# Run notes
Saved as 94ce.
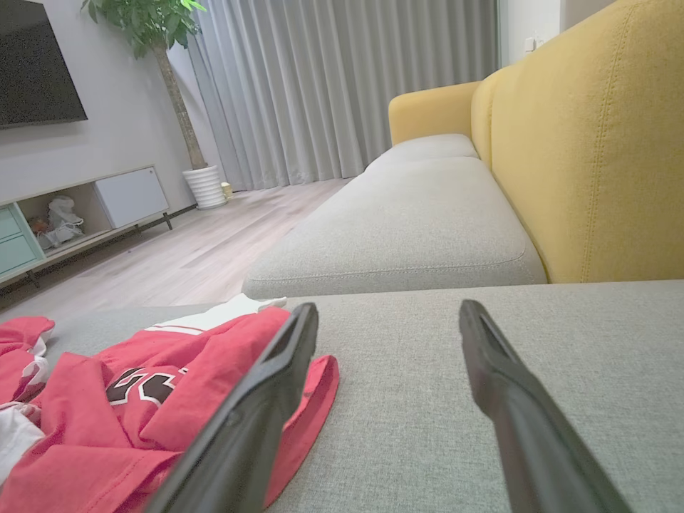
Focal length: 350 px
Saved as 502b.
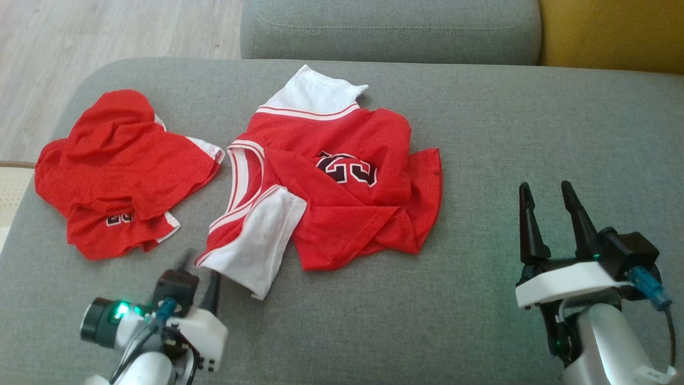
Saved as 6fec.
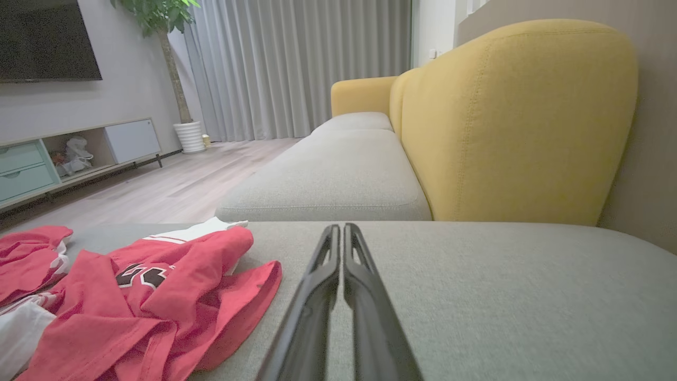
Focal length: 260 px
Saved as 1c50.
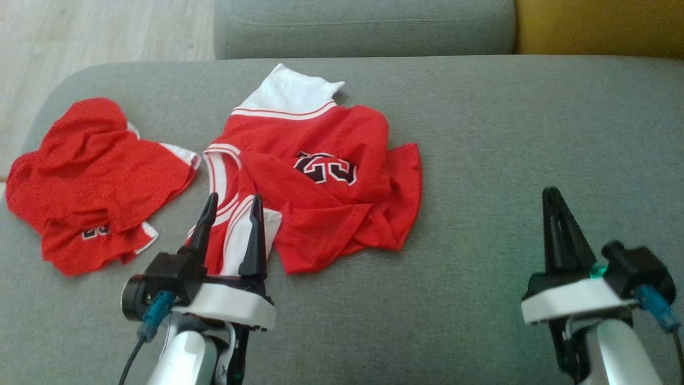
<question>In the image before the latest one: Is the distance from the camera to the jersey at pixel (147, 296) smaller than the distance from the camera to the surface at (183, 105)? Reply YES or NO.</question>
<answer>YES</answer>
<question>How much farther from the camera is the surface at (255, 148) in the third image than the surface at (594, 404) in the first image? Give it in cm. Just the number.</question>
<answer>300.7</answer>
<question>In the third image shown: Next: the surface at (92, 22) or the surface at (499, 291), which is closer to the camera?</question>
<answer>surface at (499, 291)</answer>
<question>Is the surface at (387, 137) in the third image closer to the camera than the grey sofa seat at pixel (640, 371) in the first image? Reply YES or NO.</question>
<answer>NO</answer>
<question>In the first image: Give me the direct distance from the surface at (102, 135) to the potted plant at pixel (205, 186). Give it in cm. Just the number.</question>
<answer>85.9</answer>
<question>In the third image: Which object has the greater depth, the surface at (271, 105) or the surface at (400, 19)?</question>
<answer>surface at (271, 105)</answer>
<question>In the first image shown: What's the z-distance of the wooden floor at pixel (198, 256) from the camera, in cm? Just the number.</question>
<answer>211.5</answer>
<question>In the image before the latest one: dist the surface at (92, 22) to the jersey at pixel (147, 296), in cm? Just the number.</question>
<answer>339.7</answer>
